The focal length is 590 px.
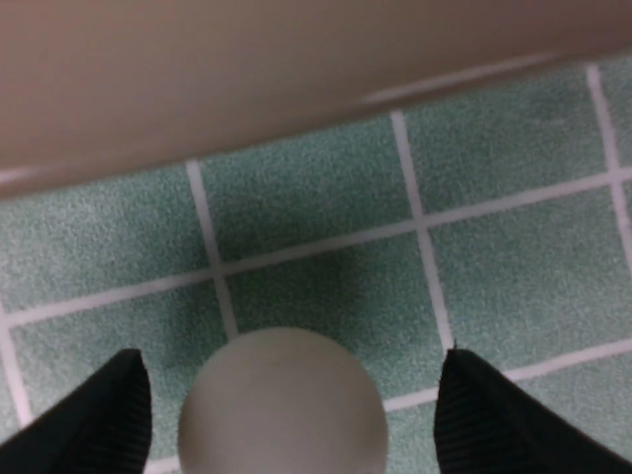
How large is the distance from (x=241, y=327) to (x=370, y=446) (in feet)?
0.14

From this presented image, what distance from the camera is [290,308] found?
13.5 centimetres

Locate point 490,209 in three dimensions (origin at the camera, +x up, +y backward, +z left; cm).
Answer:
(0.7, -14.2, -4.1)

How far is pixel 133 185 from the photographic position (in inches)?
5.08

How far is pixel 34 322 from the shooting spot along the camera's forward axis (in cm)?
12.6

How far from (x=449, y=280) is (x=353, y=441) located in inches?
2.11

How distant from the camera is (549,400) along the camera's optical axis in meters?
0.14

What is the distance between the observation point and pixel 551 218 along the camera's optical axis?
5.69 inches

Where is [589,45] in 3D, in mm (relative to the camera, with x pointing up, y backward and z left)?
(15, -49, -22)

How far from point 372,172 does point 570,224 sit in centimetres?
4.9

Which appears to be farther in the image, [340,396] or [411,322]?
[411,322]

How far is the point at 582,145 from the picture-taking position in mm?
146

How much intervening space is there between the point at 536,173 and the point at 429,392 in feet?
0.19

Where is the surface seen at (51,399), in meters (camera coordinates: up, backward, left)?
(-0.036, -0.127, 0.058)

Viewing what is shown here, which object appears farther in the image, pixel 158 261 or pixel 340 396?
pixel 158 261

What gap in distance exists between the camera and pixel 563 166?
14.5cm

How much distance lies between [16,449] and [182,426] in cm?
3.3

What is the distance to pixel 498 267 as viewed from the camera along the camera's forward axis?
0.14 meters

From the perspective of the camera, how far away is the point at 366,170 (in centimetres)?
13.7

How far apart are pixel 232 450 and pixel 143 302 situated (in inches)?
1.78

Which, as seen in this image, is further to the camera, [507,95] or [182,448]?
[507,95]
